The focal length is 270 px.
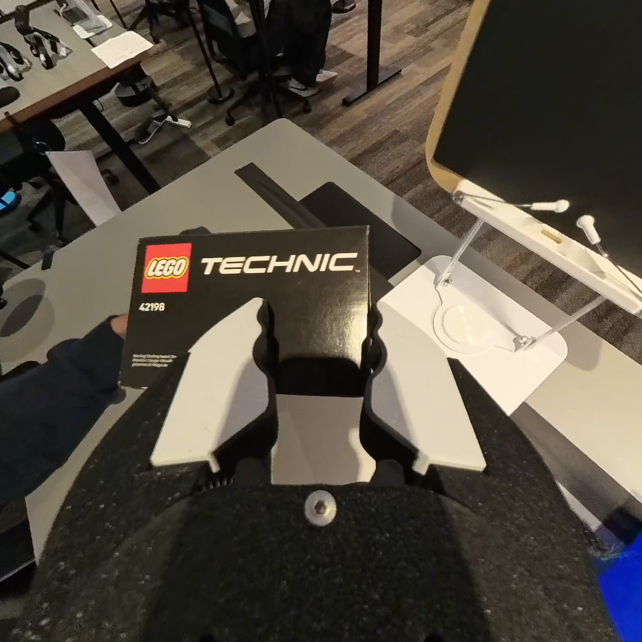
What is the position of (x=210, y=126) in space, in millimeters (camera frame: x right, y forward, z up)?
(-909, 2222, 1604)

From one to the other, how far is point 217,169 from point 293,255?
620mm

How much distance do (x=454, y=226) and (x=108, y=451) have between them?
1.71m

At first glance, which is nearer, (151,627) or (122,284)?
(151,627)

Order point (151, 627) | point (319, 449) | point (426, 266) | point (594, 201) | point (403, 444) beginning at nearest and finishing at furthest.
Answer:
point (151, 627), point (403, 444), point (594, 201), point (319, 449), point (426, 266)

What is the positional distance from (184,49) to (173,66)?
0.33 m

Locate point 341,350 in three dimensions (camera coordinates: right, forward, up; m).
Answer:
(0.010, 0.127, -0.014)

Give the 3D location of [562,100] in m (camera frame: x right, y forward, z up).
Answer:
(0.189, 0.210, 0.172)

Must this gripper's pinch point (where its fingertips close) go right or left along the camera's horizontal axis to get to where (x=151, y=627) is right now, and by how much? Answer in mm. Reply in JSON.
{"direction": "left", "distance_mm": 23}

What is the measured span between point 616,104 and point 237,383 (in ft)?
1.02

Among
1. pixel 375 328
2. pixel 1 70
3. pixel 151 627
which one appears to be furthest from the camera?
pixel 1 70

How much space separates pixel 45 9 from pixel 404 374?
2937 millimetres

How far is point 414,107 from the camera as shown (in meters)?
1.96

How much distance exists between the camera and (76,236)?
1.83 metres

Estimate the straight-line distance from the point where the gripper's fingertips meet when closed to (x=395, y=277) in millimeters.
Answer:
333

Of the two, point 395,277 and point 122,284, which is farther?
point 122,284

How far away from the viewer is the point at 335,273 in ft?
0.44

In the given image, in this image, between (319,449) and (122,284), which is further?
(122,284)

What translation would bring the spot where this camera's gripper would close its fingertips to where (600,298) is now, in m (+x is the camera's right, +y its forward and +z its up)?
(0.282, 0.127, 0.014)

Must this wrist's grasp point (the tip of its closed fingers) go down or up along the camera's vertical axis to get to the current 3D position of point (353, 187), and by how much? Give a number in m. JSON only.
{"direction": "up", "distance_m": 0.260}

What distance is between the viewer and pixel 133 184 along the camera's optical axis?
6.634 ft

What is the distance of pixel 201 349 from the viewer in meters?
0.09

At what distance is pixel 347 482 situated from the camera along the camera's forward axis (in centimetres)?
33.5

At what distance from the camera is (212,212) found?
0.57m

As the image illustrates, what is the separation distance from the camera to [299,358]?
130 millimetres

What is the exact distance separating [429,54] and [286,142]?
2.57 metres

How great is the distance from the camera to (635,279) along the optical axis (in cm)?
22.2
